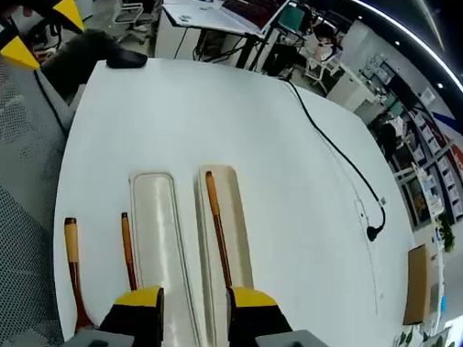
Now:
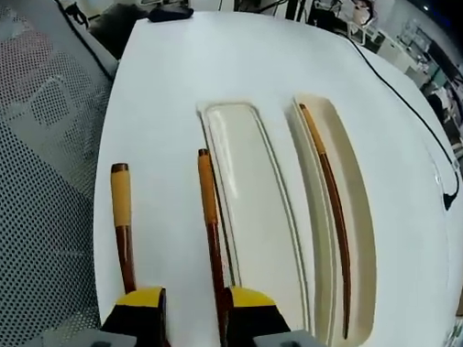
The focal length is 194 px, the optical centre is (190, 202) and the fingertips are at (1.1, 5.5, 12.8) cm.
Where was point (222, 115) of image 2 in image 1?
[144, 185]
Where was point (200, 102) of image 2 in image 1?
[132, 171]
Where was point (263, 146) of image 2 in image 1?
[171, 212]
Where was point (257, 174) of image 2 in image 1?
[162, 233]
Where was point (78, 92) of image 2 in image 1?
[35, 132]
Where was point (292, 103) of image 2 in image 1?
[199, 173]
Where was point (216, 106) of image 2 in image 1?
[142, 175]
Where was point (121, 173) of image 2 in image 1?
[71, 225]
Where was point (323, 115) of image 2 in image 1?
[226, 179]
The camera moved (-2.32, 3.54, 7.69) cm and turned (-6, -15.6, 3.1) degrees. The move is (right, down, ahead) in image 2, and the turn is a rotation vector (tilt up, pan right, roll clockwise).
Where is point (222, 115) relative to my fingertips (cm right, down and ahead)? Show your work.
Same point in image 1: (144, 185)
Lens distortion: too large to triangulate
Estimated depth ≈ 17.0 cm
Right of the camera ≈ 3.0 cm
Down from the camera ≈ -8.2 cm
From the fingertips = (right, down, depth) - fingertips = (3.0, -8.2, 17.0) - (1.1, 5.5, 12.8) = (1.9, -13.7, 4.2) cm
Would the fingertips close on that exact spot? no
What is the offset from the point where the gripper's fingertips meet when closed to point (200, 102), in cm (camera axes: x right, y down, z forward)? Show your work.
Same point in image 1: (132, 171)
Lens distortion: too large to triangulate
Estimated depth ≈ 17.8 cm
Right of the camera ≈ 1.0 cm
Down from the camera ≈ -10.2 cm
From the fingertips = (right, down, depth) - fingertips = (1.0, -10.2, 17.8) - (1.1, 5.5, 12.8) = (-0.1, -15.7, 5.0) cm
Would the fingertips close on that exact spot? no
